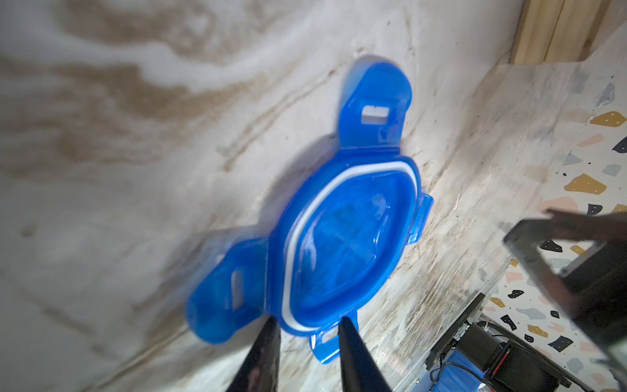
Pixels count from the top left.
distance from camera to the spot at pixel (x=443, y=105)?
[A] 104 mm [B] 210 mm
A
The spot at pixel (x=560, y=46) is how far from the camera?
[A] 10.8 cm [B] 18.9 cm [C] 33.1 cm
A
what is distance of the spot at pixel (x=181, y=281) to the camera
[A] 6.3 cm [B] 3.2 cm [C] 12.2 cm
A
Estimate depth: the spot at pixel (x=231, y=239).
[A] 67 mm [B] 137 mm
A
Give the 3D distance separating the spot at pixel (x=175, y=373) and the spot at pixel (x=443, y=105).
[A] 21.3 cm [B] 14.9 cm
B
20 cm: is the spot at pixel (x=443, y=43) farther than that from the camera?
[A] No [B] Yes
A
